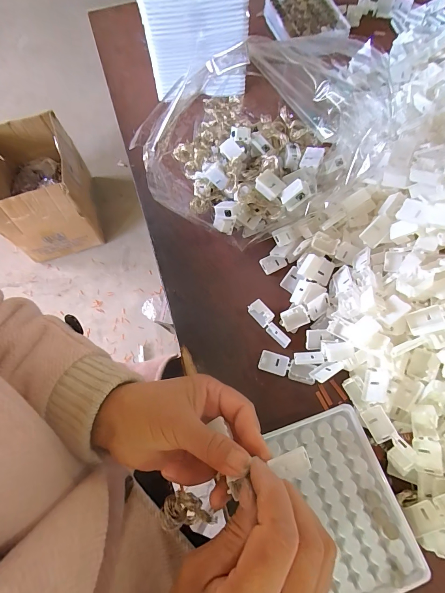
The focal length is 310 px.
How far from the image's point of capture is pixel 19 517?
0.185 m

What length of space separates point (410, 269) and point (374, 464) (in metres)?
0.170

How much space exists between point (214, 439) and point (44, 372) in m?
0.157

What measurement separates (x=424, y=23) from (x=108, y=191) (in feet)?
3.974

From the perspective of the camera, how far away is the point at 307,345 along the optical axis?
0.307 meters

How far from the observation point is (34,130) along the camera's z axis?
3.616 feet

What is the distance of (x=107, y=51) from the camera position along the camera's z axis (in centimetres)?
56.4

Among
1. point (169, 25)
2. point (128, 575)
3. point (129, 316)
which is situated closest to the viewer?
point (128, 575)

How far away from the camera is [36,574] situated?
0.156 meters

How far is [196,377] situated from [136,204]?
3.840 ft

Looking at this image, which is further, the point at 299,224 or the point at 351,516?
the point at 299,224

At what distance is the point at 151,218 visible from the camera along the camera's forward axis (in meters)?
0.397

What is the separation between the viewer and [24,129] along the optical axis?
1097 millimetres

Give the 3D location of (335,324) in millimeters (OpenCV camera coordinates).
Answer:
(110, 28, 303)

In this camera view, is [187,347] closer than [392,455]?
No

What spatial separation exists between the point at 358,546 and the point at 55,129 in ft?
4.448

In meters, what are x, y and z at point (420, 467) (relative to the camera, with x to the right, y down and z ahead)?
(0.163, 0.141, 0.254)

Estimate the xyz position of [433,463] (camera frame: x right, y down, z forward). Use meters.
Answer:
(0.172, 0.135, 0.251)

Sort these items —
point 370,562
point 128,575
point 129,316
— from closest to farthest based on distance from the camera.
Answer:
point 370,562 → point 128,575 → point 129,316

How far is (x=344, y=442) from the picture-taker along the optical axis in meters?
0.267

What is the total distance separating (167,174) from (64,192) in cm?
73.4

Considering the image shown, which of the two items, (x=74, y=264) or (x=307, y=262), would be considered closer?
(x=307, y=262)

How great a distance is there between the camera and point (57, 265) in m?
1.173
